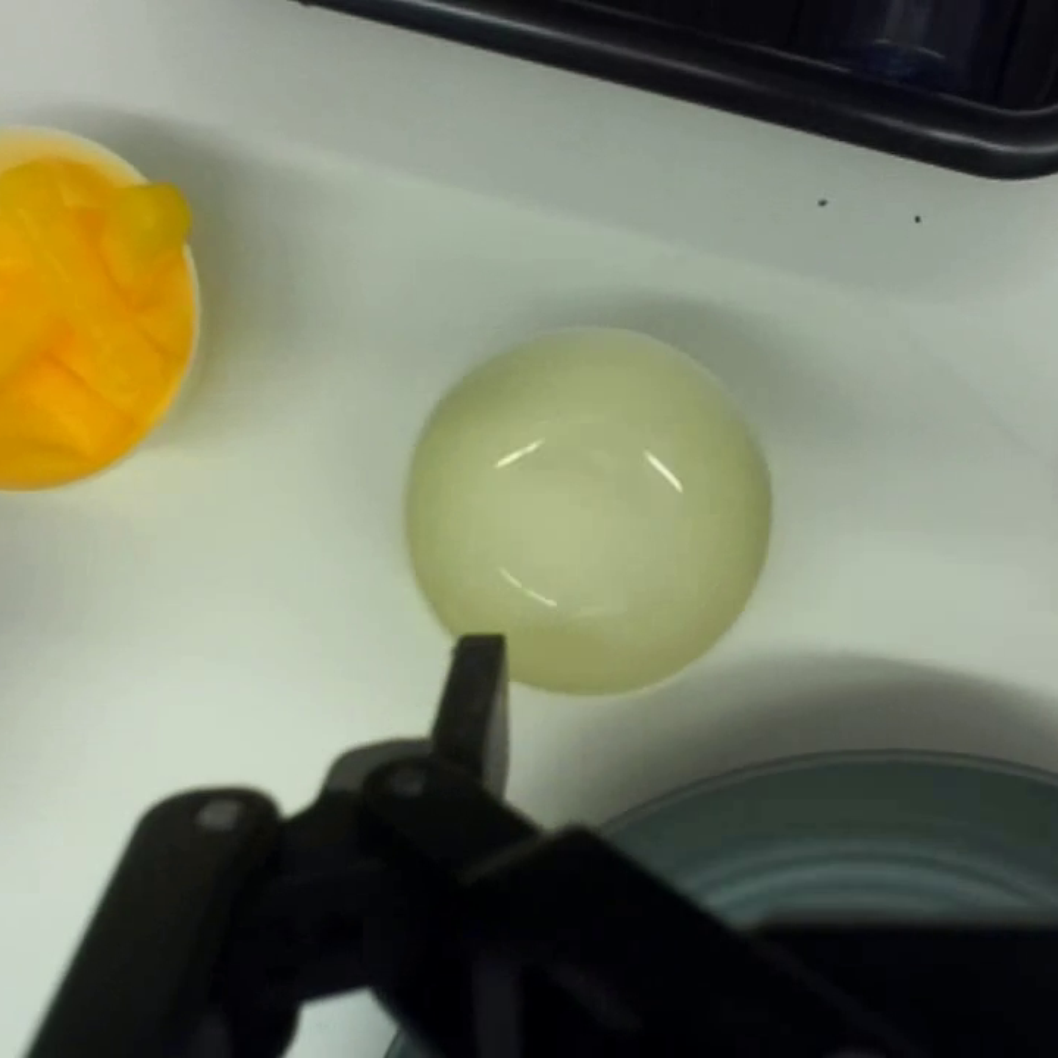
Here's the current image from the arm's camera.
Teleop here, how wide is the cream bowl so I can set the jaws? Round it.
About 0.09 m

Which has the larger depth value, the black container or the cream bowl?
The cream bowl

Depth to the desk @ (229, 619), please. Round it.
About 0.28 m

